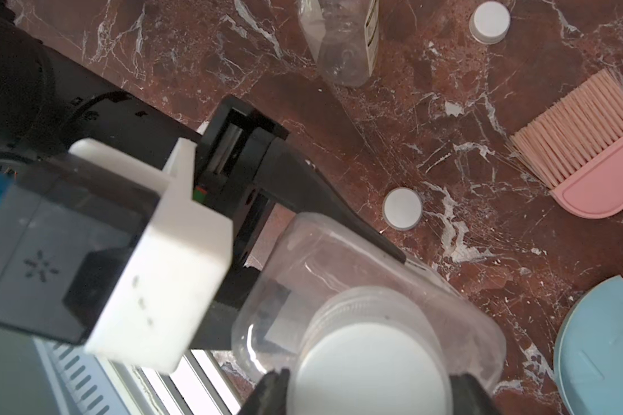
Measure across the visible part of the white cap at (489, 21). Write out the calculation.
Real span ≈ 4.3 cm
Endpoints: (483, 43), (496, 2)
Apparent span = sqrt((496 - 483)^2 + (43 - 2)^2) = 43 px
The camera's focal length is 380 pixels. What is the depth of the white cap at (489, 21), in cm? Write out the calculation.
Distance = focal length * real span / apparent span = 380 * 4.3 / 43 = 38.0 cm
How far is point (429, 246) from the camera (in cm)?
38.1
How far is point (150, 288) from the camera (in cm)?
8.4
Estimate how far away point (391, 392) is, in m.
0.09
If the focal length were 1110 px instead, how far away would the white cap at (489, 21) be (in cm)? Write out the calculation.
Distance = focal length * real span / apparent span = 1110 * 4.3 / 43 = 111.0 cm
